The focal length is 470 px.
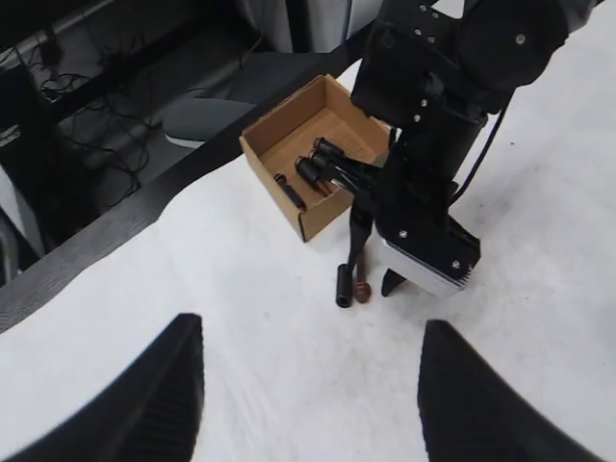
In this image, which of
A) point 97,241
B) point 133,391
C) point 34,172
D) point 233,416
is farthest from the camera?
point 34,172

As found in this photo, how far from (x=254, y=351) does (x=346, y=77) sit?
40.7cm

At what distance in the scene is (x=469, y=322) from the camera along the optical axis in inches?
16.76

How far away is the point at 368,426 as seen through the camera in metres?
0.39

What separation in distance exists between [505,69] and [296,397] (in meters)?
0.31

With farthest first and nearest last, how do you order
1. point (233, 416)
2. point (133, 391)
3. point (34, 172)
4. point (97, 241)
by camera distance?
point (34, 172) → point (97, 241) → point (233, 416) → point (133, 391)

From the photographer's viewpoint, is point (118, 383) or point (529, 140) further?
point (529, 140)

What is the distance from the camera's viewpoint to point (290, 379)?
0.42 meters

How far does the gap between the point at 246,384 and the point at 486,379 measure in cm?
37.1

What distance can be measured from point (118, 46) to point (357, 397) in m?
1.96

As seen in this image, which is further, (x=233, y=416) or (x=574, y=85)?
(x=574, y=85)

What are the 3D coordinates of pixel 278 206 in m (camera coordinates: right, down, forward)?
(-0.035, -0.005, 0.551)

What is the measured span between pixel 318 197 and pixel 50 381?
327 millimetres

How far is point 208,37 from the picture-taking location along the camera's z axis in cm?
208.5

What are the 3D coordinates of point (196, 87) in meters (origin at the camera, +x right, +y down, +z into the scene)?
(-0.440, -0.485, 1.873)

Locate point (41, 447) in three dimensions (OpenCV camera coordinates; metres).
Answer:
(-0.040, 0.035, 0.071)

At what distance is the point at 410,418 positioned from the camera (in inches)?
15.21

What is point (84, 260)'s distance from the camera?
1.845 ft

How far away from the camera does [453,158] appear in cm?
34.9

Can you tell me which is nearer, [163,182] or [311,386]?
[311,386]

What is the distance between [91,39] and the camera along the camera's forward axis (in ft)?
6.27

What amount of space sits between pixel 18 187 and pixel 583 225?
143.7cm

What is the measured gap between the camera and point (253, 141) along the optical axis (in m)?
0.59
